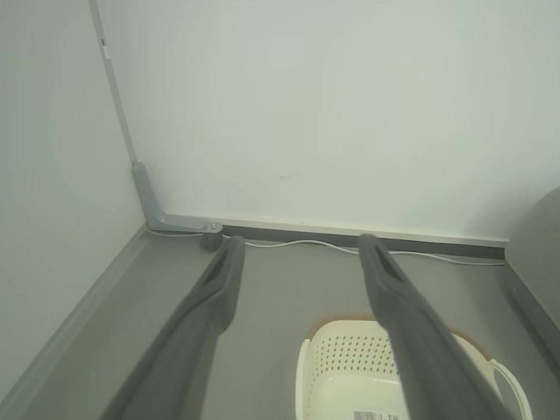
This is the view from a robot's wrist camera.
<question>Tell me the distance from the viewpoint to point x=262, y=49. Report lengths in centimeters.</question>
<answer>Roughly 57.3 centimeters.</answer>
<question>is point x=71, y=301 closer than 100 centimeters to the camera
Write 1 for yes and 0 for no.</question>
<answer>1</answer>
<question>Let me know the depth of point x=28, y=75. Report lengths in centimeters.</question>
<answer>Roughly 44.3 centimeters.</answer>
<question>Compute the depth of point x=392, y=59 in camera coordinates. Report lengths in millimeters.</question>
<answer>Roughly 548 millimeters.</answer>
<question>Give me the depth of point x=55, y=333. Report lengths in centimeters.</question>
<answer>Roughly 55.9 centimeters.</answer>
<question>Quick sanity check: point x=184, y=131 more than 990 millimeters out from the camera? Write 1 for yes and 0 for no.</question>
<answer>0</answer>
